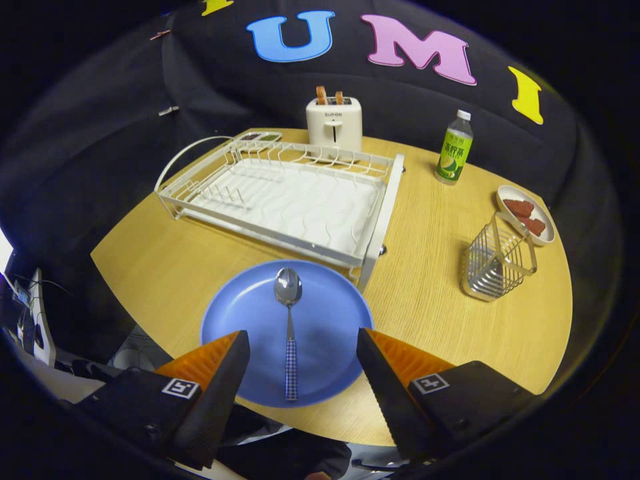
distance camera the blue plate at (251, 320)
Tell me briefly.
=> That's 23.2 cm.
What's the distance from my viewpoint to pixel (419, 236)? Tell me briefly.
=> 33.6 cm or so.
The white toaster at (334, 123) from the green-labelled bottle at (454, 149), distance? Tell me briefly.
=> About 26.2 cm, straight-line.
Let me know the depth of the spoon at (289, 313). Tell me briefly.
=> Estimated at 23.6 cm.
Quick one: depth of the white dish rack at (286, 200)? Tell me briefly.
=> It's about 39.0 cm away.
How far into the scene is the white toaster at (334, 123), counting from the camera? Tell me briefly.
=> I'd say 38.2 cm.
Estimate depth: pixel (143, 321). Tell me briefly.
=> Pixel (143, 321) sits about 23.3 cm away.
Between pixel (386, 147) and the green-labelled bottle at (454, 149), which is further from where the shot was taken? Tell me briefly.
=> Looks like pixel (386, 147).
